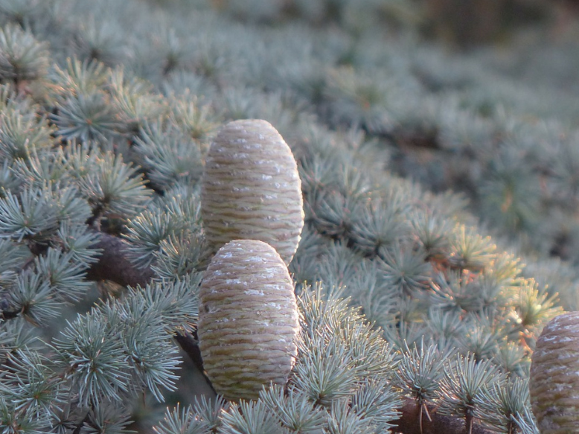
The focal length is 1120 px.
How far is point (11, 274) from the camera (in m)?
0.60
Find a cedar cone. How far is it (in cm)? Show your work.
Pixel: (247, 318)
Endpoints: (247, 240), (247, 397)
Span in pixels = 397 - 240 = 157 px
Actual span ≈ 7.7 cm
Depth = focal length * actual span / span in pixels = 1120 * 7.7 / 157 = 54.9 cm
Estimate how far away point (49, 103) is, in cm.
74.5
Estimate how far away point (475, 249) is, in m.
0.73
